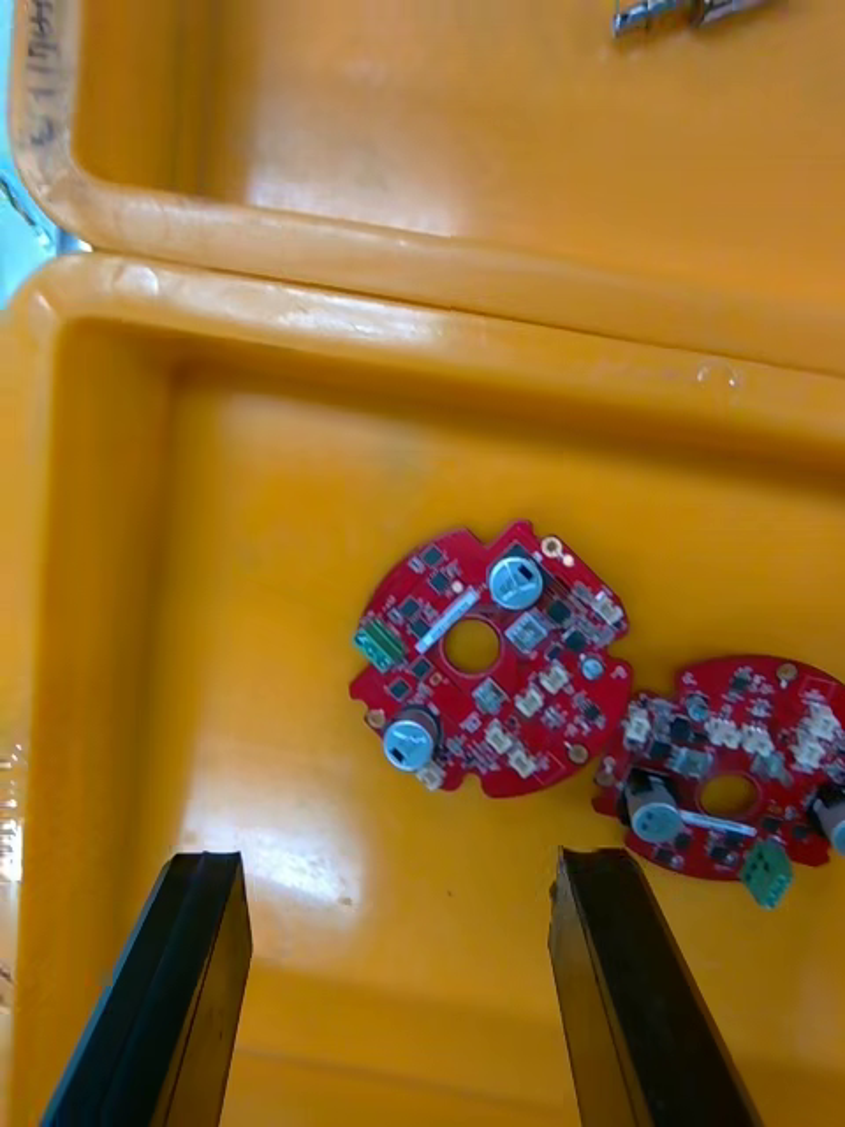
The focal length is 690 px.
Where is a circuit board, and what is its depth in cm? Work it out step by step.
Pixel: (553, 691)
Edge pixels: (393, 763), (588, 567)
Size in pixels = sqrt((588 - 393)^2 + (763 - 567)^2) = 276 px
Physical size: about 9.0 cm
Distance = focal length * physical size / size in pixels = 690 * 9.0 / 276 = 22.5 cm
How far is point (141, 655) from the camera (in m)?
0.247
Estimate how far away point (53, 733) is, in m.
0.199
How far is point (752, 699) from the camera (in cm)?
22.5
